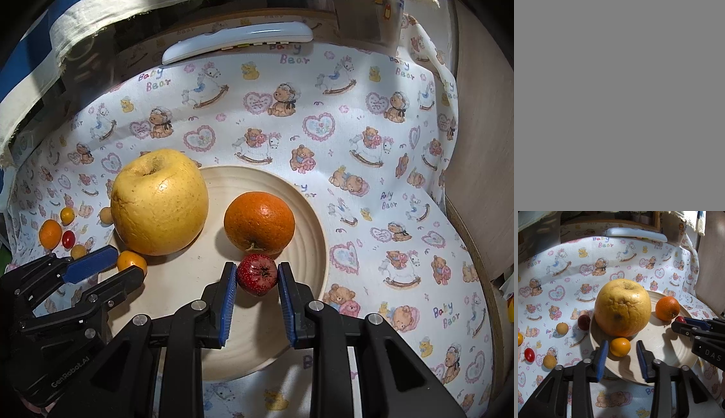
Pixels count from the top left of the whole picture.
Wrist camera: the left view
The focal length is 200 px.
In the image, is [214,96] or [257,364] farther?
[214,96]

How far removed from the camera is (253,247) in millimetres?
132

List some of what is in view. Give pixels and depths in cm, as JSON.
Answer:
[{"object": "small red fruit", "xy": [257, 273], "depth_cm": 11.0}, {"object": "big yellow fruit", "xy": [158, 203], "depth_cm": 12.0}, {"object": "cream plate", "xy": [192, 289], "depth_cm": 14.1}, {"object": "small orange fruit", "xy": [131, 260], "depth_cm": 13.7}]

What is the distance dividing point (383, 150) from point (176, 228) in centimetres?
22.2

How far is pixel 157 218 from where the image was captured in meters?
0.122

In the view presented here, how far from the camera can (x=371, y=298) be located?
0.127 metres

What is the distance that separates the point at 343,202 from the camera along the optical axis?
209mm

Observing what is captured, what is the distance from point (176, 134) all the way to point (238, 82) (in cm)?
8.9

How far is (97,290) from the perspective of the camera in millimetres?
89

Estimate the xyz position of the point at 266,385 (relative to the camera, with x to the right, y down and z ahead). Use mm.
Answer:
(6, 111, 94)

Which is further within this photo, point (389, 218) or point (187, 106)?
point (389, 218)

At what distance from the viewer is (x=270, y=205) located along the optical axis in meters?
0.128

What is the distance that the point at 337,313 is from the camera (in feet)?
0.232

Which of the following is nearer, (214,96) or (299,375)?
(299,375)

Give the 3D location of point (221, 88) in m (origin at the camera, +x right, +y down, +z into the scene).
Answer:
(-0.033, -0.122, 0.156)

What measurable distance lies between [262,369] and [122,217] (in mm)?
143

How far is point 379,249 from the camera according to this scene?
0.167 metres

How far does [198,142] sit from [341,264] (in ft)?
0.619
